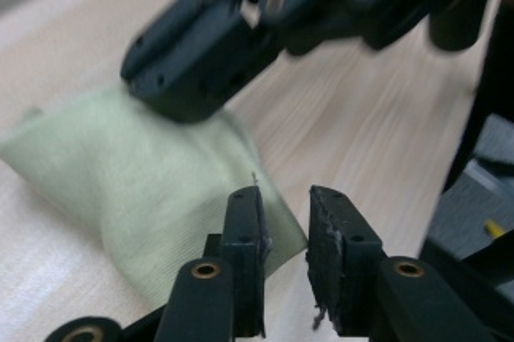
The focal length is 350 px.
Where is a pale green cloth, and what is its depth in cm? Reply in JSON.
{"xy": [139, 174], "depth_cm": 10.3}
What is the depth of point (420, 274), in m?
0.07
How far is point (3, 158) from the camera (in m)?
0.10
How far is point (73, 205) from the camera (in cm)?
10.4
